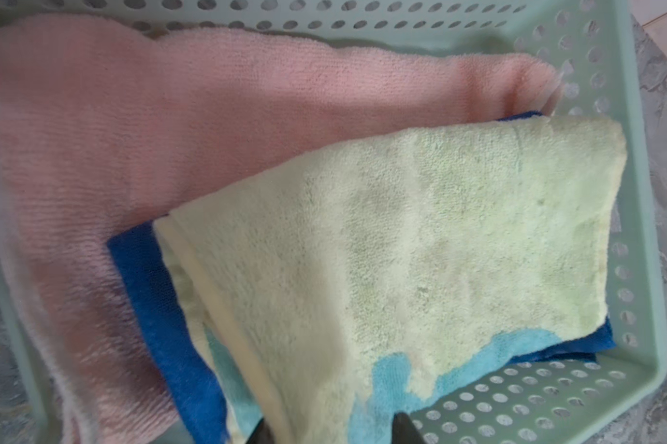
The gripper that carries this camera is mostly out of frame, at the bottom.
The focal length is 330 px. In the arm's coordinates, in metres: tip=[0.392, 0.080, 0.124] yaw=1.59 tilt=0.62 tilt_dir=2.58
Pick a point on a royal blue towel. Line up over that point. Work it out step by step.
Royal blue towel: at (160, 310)
Spot straight below the gripper: (270, 355)
Gap right in the picture ≈ -0.050 m
Gap up in the picture ≈ 0.028 m
Picture right, in the arm's axes = (cos(yaw), sin(yaw)) = (cos(1.59), sin(1.59)) = (-0.019, 1.000)
Picture up, in the arm's axes = (-sin(yaw), cos(yaw)) = (-1.000, -0.019)
Move = gap right × picture right + gap up × picture up = -0.050 × (-0.019, 1.000) + 0.028 × (-1.000, -0.019) = (-0.027, -0.051) m
Target = tip + move = (0.392, 0.080) + (-0.027, -0.051) = (0.365, 0.029) m
Distance to move = √((-0.027)² + (-0.051)²) = 0.058 m
Already lined up (within 0.02 m)? 0.058 ≥ 0.02, so no
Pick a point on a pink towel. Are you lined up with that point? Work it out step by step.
Pink towel: at (140, 151)
Spot straight below the gripper: (270, 355)
Gap right in the picture ≈ -0.061 m
Gap up in the picture ≈ 0.093 m
Picture right, in the arm's axes = (cos(yaw), sin(yaw)) = (cos(1.59), sin(1.59)) = (-0.019, 1.000)
Picture up, in the arm's axes = (-sin(yaw), cos(yaw)) = (-1.000, -0.019)
Move = gap right × picture right + gap up × picture up = -0.061 × (-0.019, 1.000) + 0.093 × (-1.000, -0.019) = (-0.092, -0.063) m
Target = tip + move = (0.392, 0.080) + (-0.092, -0.063) = (0.300, 0.017) m
Distance to move = √((-0.092)² + (-0.063)²) = 0.112 m
Lined up (within 0.02 m)? 0.112 ≥ 0.02, so no
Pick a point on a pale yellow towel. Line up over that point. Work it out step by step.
Pale yellow towel: at (430, 250)
Spot straight below the gripper: (270, 355)
Gap right in the picture ≈ 0.076 m
Gap up in the picture ≈ 0.053 m
Picture right, in the arm's axes = (cos(yaw), sin(yaw)) = (cos(1.59), sin(1.59)) = (-0.019, 1.000)
Picture up, in the arm's axes = (-sin(yaw), cos(yaw)) = (-1.000, -0.019)
Move = gap right × picture right + gap up × picture up = 0.076 × (-0.019, 1.000) + 0.053 × (-1.000, -0.019) = (-0.054, 0.075) m
Target = tip + move = (0.392, 0.080) + (-0.054, 0.075) = (0.338, 0.155) m
Distance to move = √((-0.054)² + 0.075²) = 0.092 m
Already lined up (within 0.02 m)? 0.092 ≥ 0.02, so no
